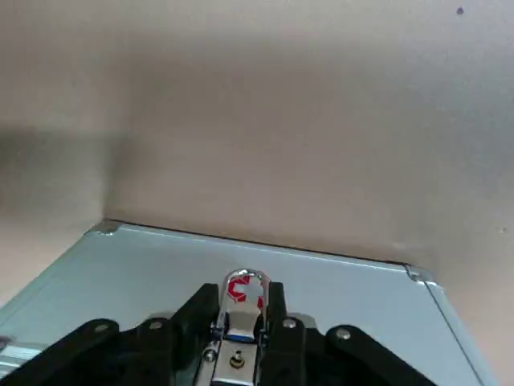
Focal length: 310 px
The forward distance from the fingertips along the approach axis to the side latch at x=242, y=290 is 12 mm.
